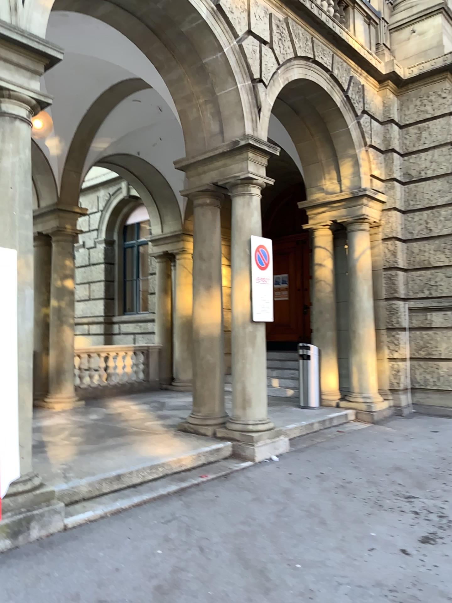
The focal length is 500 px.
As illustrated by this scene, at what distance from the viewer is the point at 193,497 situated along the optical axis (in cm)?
436

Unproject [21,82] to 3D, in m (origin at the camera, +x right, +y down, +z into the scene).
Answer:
(-1.58, -1.65, 3.89)

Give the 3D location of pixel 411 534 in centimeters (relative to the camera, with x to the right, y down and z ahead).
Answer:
(134, 172, 359)

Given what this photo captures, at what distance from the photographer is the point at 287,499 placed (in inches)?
169

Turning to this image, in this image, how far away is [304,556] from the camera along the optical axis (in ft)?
10.9

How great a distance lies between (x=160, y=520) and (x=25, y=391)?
4.68 ft

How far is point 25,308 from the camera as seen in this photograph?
12.2 ft

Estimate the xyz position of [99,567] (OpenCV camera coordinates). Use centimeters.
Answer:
(-80, 174, 319)

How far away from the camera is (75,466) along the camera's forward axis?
182 inches

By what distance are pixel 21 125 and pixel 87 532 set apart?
10.2 feet

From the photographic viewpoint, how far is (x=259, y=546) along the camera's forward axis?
11.4 ft

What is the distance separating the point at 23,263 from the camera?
12.2ft

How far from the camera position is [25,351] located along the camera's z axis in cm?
373

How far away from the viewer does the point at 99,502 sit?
13.6 feet
